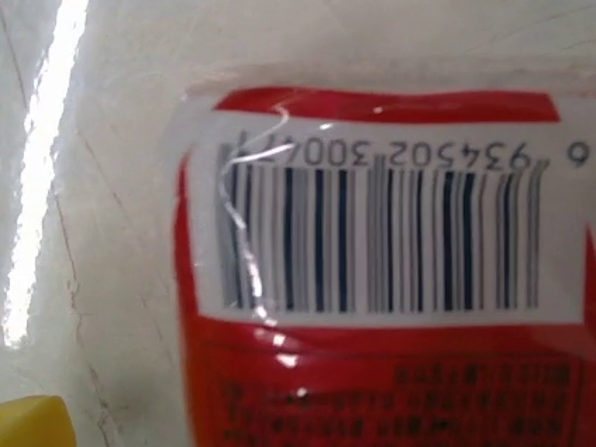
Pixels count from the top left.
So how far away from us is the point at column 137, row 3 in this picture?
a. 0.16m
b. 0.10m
b

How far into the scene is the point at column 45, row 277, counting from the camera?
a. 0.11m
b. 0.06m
a

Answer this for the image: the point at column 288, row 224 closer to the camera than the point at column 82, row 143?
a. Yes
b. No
a

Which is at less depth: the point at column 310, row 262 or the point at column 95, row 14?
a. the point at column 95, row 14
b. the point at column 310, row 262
b

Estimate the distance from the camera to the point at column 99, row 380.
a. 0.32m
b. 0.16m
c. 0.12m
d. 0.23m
c

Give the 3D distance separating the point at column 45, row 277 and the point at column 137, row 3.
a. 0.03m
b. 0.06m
b

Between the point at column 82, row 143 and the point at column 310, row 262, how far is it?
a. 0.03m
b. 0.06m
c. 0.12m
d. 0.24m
b

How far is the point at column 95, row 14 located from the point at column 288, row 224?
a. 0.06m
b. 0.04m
a

